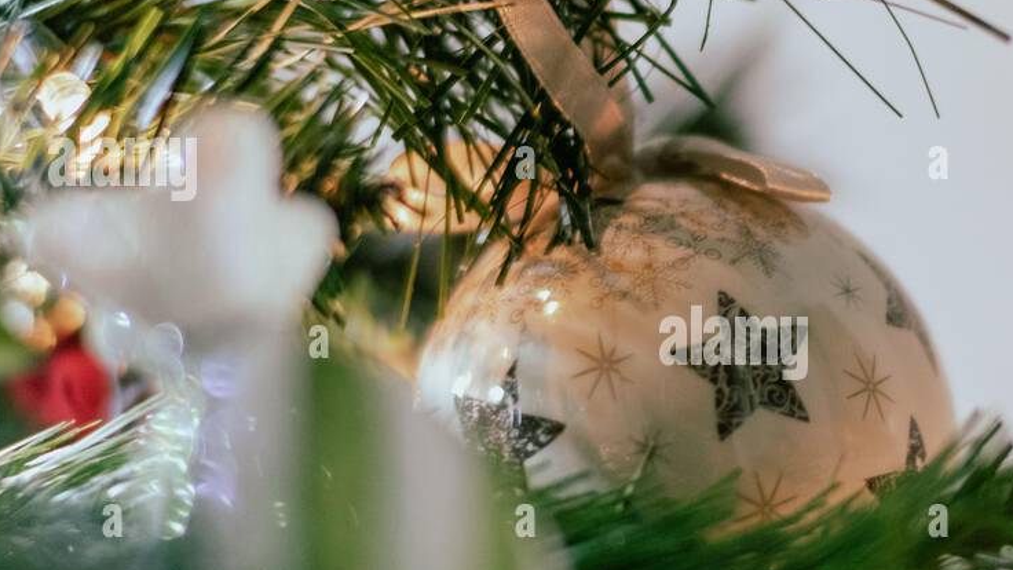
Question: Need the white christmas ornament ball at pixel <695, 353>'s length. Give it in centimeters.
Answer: Approximately 7.8 centimeters.

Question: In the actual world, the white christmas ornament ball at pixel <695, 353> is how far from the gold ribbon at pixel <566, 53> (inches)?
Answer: ~1.9 inches

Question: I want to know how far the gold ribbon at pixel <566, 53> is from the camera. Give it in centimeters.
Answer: It's roughly 30.0 centimeters from the lens.

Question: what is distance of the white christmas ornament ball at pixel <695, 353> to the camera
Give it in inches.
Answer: Maybe 11.7 inches.

